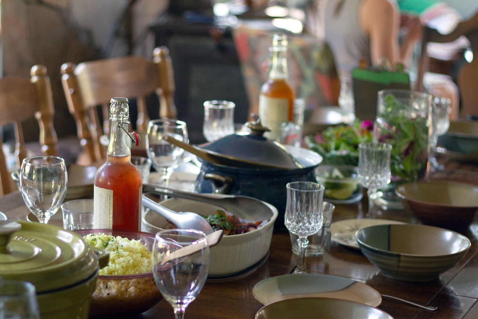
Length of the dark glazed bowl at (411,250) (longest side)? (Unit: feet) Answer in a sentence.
The longest measurement of the dark glazed bowl at (411,250) is around 0.6 ft.
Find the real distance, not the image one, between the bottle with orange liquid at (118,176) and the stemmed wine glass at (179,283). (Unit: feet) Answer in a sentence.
The actual distance between the bottle with orange liquid at (118,176) and the stemmed wine glass at (179,283) is close to 1.0 ft.
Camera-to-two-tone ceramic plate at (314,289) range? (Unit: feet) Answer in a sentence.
The photo places the two-tone ceramic plate at (314,289) at a depth of 4.9 ft.
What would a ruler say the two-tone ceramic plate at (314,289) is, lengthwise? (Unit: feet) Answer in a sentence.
A ruler laid along the two-tone ceramic plate at (314,289) would read about 0.7 ft.
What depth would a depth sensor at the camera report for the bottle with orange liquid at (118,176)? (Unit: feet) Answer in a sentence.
Along the camera's viewing axis, the bottle with orange liquid at (118,176) is 4.9 ft out.
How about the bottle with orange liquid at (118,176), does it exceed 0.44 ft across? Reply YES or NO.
NO.
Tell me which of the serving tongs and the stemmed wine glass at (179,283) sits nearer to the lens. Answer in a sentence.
Comparing the serving tongs and the stemmed wine glass at (179,283), the smaller distance from the camera belongs to the stemmed wine glass.
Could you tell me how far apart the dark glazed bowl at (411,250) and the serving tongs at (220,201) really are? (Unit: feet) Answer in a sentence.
The actual distance between the dark glazed bowl at (411,250) and the serving tongs at (220,201) is close to 1.2 ft.
